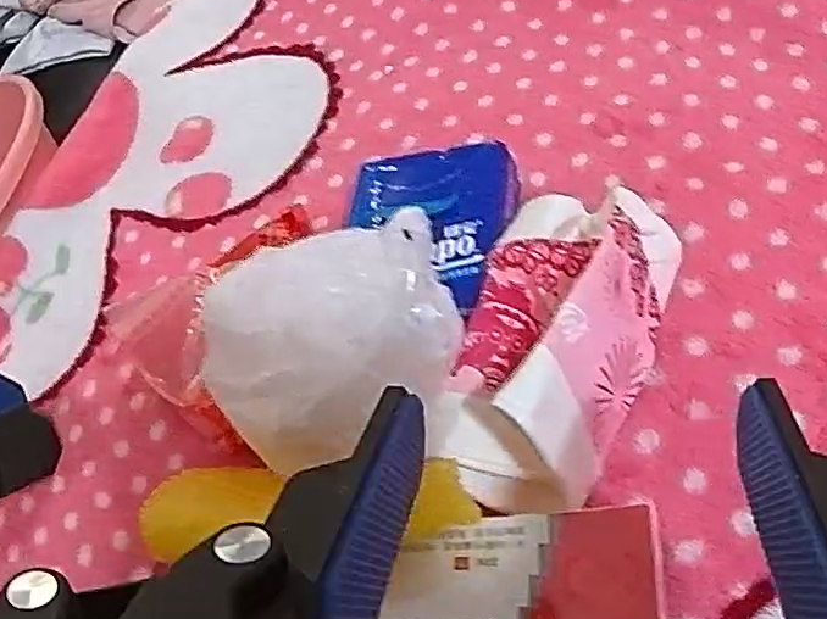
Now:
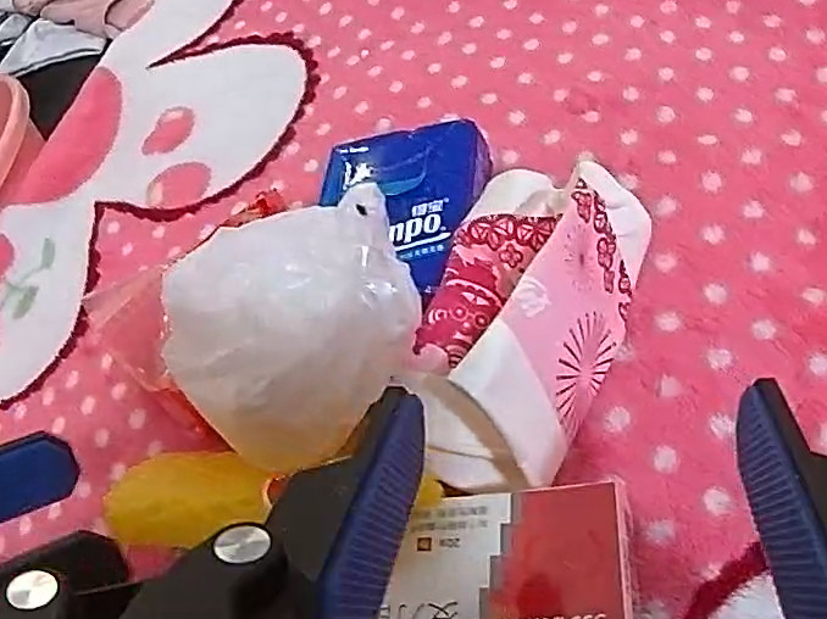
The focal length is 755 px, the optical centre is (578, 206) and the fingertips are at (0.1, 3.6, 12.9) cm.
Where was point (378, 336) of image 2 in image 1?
[421, 359]
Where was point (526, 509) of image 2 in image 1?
[563, 531]
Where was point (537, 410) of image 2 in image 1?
[576, 433]
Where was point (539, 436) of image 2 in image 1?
[576, 459]
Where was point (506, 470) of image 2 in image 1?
[544, 492]
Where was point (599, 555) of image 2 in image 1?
[634, 575]
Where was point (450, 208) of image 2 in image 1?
[483, 231]
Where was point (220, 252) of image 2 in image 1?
[261, 272]
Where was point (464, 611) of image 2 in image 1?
out of view
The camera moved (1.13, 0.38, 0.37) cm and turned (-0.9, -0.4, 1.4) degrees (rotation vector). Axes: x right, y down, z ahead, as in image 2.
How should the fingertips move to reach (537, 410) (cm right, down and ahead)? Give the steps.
Match in image 1: (576, 433)
Lens distortion: small
Without the rotation = (576, 433) rotated by (0.9, 0.4, -1.4) degrees = (587, 420)
Parallax in x = 587 − 537 = 50 px
Pixels from centre = 587 − 578 = 9 px
Depth = (focal length × move right − pixels from centre × move ahead) / parallax = (755 × 1.13 − 9 × 0.37) / 50 = (853.15 − 3.33) / 50 = 849.82 / 50 = 17.0 cm
Right of the camera = (x − centre x) × depth / focal length = (537 − 578) × 17.0 / 755 = -0.9 cm
Down from the camera = (y − centre y) × depth / focal length = (410 − 206) × 17.0 / 755 = 4.6 cm
Offset = (right, down, depth) − fingertips = (-0.9, 4.6, 17.0) − (0.1, 3.6, 12.9) = (-1.0, 1.0, 4.1) cm
If I closed now, would that point be between the fingertips? no
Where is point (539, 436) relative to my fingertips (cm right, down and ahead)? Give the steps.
Match in image 1: (576, 459)
Lens distortion: small
Without the rotation = (576, 459) rotated by (0.9, 0.4, -1.4) degrees = (587, 446)
Parallax in x = 587 − 539 = 48 px
Pixels from centre = 587 − 578 = 9 px
Depth = (focal length × move right − pixels from centre × move ahead) / parallax = (755 × 1.13 − 9 × 0.37) / 48 = (853.15 − 3.33) / 48 = 849.82 / 48 = 17.7 cm
Right of the camera ≈ -0.9 cm
Down from the camera ≈ 5.6 cm
Offset = (right, down, depth) − fingertips = (-0.9, 5.6, 17.7) − (0.1, 3.6, 12.9) = (-1.0, 2.0, 4.8) cm
If I closed now, would that point be between the fingertips? no
